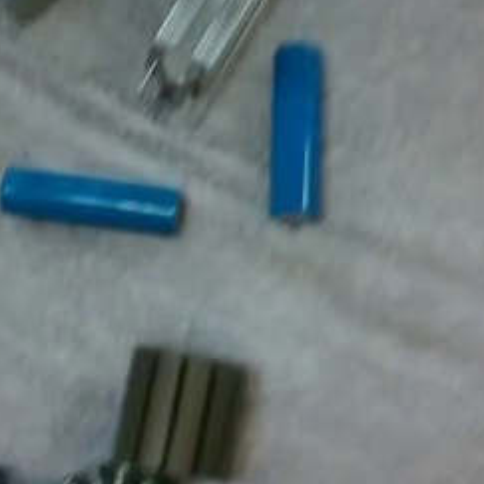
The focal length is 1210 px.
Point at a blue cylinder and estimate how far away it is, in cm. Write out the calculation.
Pixel: (50, 196)
Endpoints: (0, 190), (181, 212)
Size in pixels = √((181 - 0)² + (212 - 190)²) = 182 px
Actual size ≈ 6.6 cm
Distance = focal length · actual size / size in pixels = 1210 · 6.6 / 182 = 43.9 cm
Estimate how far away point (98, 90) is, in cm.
45.4
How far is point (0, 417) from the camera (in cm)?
43.0
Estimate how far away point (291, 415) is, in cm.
41.8
